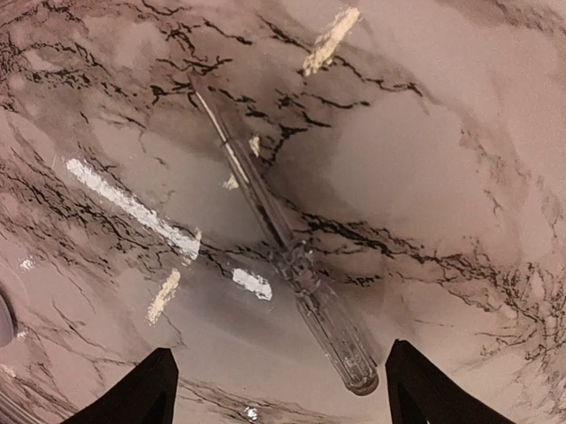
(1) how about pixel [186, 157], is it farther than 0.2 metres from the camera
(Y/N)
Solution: N
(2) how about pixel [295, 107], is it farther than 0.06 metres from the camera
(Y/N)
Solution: Y
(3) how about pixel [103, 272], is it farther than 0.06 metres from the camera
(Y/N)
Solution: Y
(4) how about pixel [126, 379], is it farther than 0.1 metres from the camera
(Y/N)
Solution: N
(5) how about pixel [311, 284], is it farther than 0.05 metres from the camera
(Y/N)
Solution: Y
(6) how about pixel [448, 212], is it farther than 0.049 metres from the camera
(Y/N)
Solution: Y
